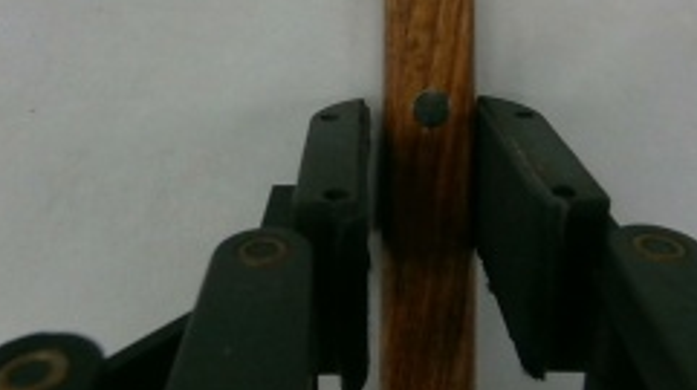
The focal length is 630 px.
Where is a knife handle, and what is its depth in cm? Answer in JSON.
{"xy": [426, 70], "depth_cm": 8.6}
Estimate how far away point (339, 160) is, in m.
0.079
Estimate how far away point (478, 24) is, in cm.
10.6
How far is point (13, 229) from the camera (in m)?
0.111
